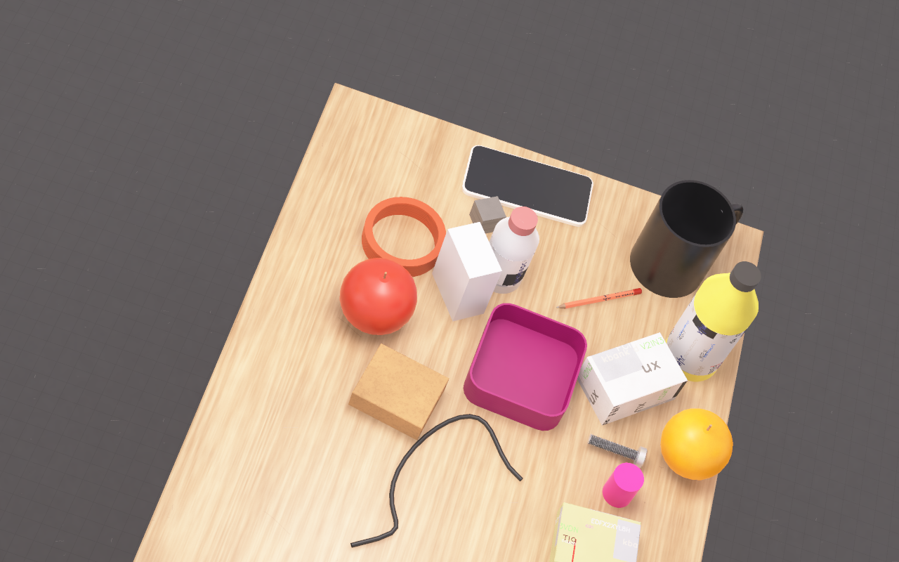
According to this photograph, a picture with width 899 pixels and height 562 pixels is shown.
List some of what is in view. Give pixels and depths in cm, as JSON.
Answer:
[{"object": "bolt", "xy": [620, 449], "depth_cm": 162.7}, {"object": "bottle", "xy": [715, 321], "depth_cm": 160.5}]

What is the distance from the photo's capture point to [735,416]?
2.757m

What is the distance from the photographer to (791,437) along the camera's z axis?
2.757 meters

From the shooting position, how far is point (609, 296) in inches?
68.45

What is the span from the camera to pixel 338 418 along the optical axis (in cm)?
159.7

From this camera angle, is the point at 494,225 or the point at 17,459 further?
the point at 17,459

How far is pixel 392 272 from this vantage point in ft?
5.299

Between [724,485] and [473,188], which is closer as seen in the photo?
[473,188]

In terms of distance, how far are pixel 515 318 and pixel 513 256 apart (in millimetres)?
78

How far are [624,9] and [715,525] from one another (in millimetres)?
1177

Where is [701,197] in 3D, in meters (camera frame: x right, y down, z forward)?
(0.289, -0.096, 1.737)

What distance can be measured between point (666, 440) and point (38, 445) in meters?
1.244

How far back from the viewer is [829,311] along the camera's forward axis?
292.4 centimetres

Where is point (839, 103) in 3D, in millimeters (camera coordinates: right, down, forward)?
(830, -377, 3217)

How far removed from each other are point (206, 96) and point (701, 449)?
159.0 cm

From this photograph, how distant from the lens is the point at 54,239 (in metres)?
2.669

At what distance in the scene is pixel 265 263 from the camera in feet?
5.507

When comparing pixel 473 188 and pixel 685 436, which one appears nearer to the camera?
pixel 685 436
